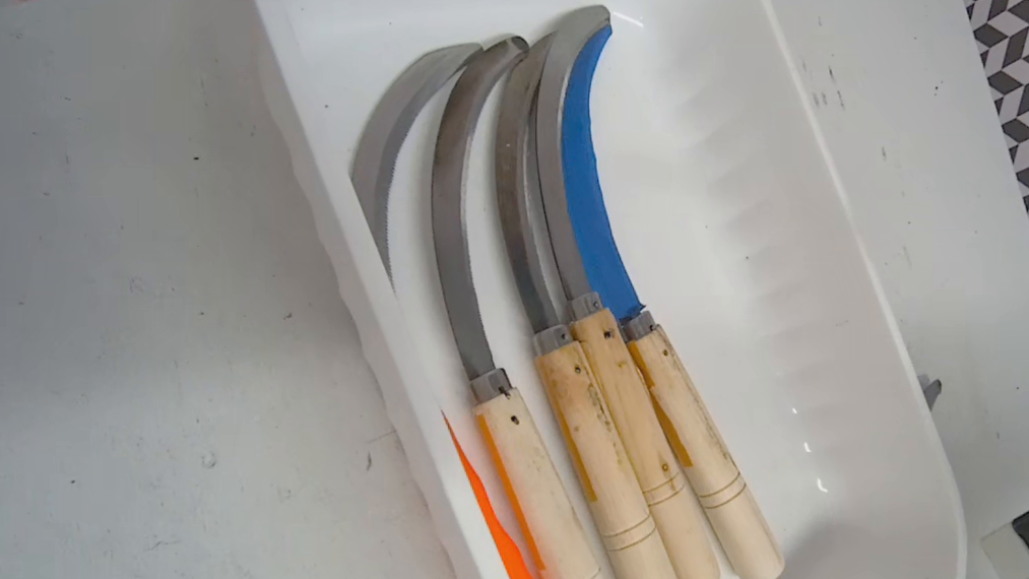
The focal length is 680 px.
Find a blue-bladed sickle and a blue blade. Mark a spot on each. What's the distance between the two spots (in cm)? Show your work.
Blue-bladed sickle: at (736, 517), depth ≈ 33.9 cm
Blue blade: at (607, 275), depth ≈ 33.8 cm
Offset across the image ≈ 12.8 cm
Depth offset = 33.9 - 33.8 = 0.1 cm
Straight-line distance = √(offset across the image² + depth offset²) = √(12.8² + 0.1²) = 12.8 cm
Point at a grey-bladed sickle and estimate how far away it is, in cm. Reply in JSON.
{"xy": [384, 131], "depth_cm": 29.7}
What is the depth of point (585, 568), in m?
0.284
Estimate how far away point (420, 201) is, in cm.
30.2
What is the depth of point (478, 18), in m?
0.338
